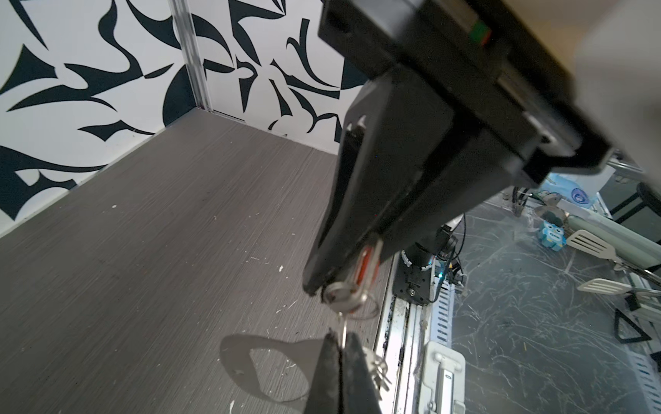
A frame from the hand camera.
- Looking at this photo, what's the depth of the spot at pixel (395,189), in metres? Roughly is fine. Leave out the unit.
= 0.08
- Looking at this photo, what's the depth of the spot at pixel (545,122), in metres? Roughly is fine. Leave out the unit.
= 0.08
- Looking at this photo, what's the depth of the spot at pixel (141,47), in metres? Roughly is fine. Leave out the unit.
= 0.66
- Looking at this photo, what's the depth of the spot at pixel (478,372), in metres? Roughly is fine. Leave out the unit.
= 0.43
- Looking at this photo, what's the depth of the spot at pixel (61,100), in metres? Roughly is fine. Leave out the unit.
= 0.55
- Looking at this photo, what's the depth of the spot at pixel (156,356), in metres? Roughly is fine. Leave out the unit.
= 0.41
